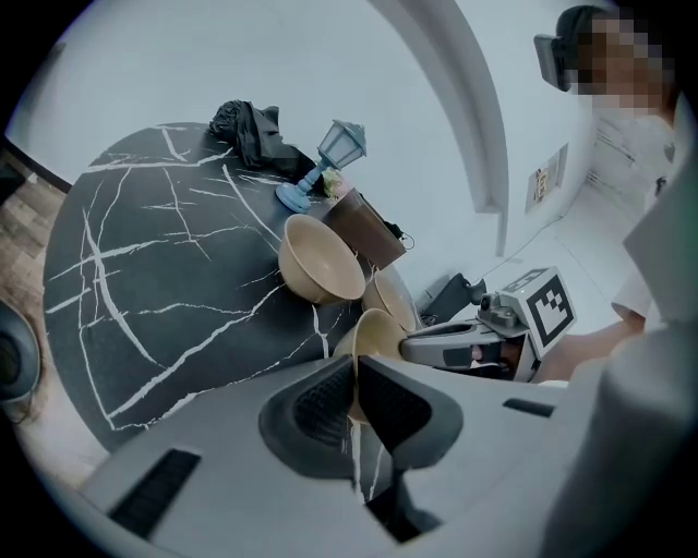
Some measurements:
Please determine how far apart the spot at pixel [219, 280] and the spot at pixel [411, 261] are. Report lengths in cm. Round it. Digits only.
119
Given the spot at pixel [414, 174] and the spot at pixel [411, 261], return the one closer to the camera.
spot at pixel [414, 174]
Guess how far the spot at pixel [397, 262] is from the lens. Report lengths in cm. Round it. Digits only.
113
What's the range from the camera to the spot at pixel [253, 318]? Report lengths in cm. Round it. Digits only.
12
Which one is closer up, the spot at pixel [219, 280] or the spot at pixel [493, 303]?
spot at pixel [219, 280]
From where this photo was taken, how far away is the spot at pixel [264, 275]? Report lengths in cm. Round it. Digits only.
15
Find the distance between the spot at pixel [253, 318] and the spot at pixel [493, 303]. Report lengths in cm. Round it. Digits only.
25
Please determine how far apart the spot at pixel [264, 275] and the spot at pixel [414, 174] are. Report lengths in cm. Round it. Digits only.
79
